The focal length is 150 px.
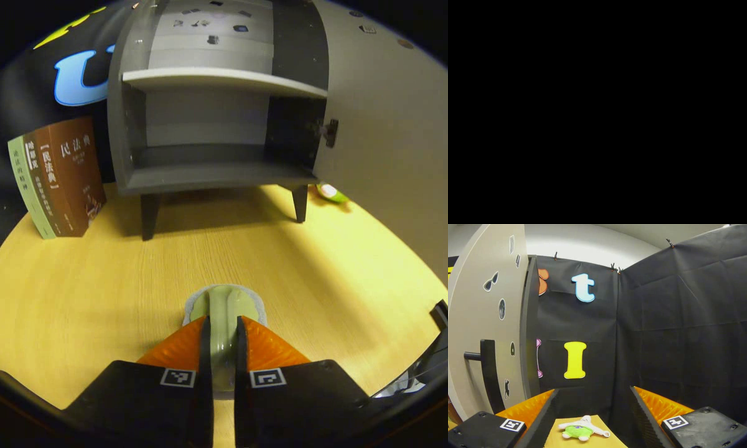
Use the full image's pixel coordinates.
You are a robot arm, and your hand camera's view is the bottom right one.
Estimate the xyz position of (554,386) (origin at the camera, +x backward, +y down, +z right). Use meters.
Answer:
(-0.196, 0.088, -0.065)

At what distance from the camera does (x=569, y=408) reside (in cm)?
20.7

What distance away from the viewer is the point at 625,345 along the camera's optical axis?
22.8 centimetres

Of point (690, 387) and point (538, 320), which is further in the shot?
point (538, 320)

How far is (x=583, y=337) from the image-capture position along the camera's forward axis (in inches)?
8.60

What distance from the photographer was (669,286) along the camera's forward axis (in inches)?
5.97

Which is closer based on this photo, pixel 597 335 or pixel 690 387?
pixel 690 387

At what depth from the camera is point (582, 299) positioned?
0.704 feet

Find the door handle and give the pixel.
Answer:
(487,370)

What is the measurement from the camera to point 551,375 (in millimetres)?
195

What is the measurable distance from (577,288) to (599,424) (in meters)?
0.226

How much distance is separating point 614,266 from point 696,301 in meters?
0.187

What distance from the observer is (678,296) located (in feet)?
0.469

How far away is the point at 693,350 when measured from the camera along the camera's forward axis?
0.416 feet

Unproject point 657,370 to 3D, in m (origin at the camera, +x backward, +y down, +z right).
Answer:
(-0.171, 0.053, 0.078)

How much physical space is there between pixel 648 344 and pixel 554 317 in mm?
140

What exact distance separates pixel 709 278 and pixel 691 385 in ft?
0.427
